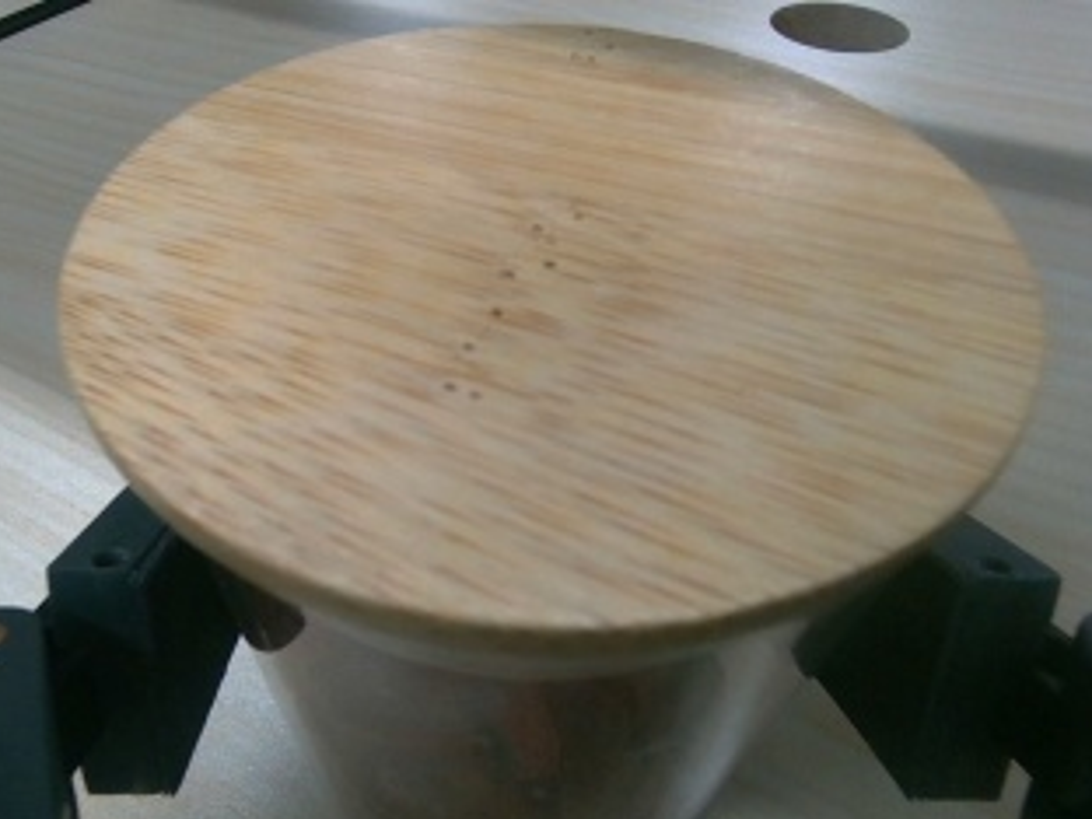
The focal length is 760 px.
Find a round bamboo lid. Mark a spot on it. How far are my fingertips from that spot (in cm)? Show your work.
Where the fingertips would meet: at (500, 464), depth: about 11.2 cm
Round bamboo lid: at (551, 320), depth: about 6.1 cm
Forward = object depth - fingertip depth = 6.1 - 11.2 = -5.1 cm
Right of the fingertips: about 0.0 cm
Down from the fingertips: about -1.4 cm
Total distance = sqrt(forward^2 + right^2 + down^2) = sqrt((-5.1)^2 + 0.0^2 + (-1.4)^2) = 5.3 cm
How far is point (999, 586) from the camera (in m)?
0.066
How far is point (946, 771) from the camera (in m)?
0.072
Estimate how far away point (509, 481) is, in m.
0.051
